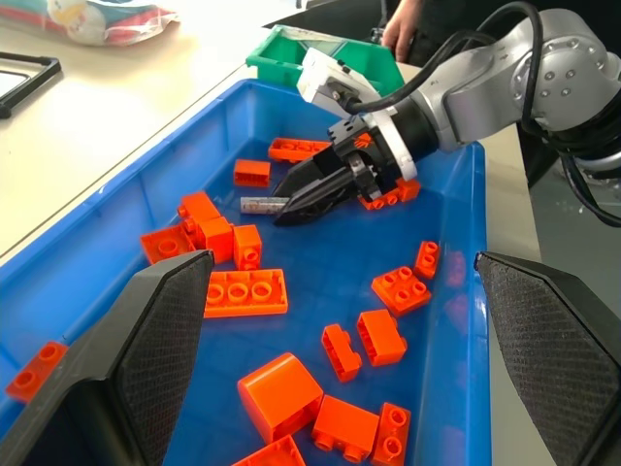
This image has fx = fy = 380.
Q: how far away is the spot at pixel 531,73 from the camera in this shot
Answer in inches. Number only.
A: 8.4
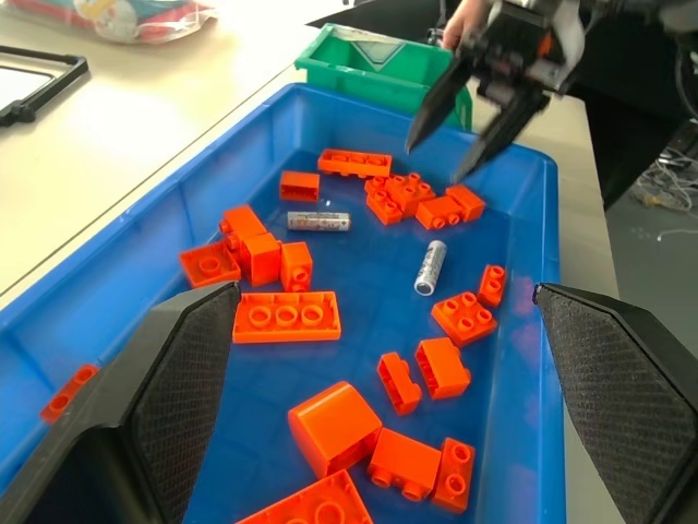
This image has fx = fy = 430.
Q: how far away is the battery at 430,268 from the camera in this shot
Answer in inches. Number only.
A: 11.1
